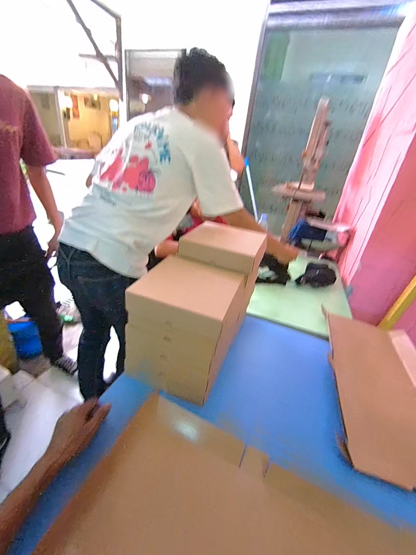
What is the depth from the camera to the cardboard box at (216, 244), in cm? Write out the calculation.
Edges: (180, 238), (262, 258)
Real size parallel to the image plane ≈ 25.8 cm
Size in the image = √((262 - 180)² + (258 - 238)²) = 84 px
Focal length ≈ 250 px
Depth = focal length · real size / size in the image = 250 · 25.8 / 84 = 76.8 cm
